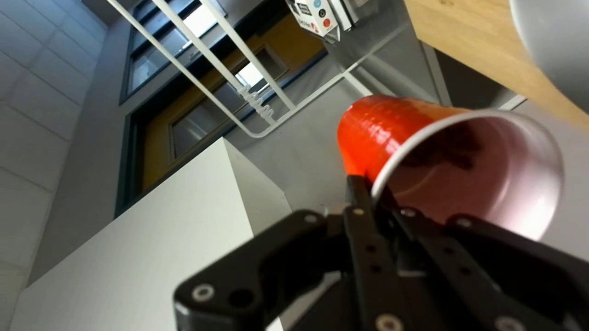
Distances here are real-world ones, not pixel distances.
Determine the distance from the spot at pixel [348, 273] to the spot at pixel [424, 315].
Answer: About 2.9 centimetres.
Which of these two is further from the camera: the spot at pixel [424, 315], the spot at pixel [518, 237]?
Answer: The spot at pixel [518, 237].
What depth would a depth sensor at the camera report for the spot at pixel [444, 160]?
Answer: About 21.6 centimetres.
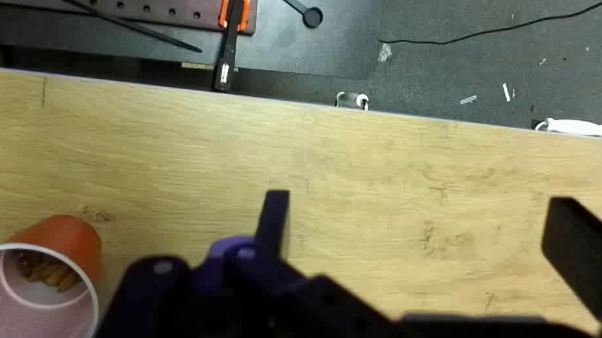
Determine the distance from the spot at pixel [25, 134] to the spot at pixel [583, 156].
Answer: About 59.1 centimetres.
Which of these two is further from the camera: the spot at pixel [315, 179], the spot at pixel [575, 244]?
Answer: The spot at pixel [315, 179].
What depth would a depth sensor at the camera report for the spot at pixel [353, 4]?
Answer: About 56.8 centimetres.
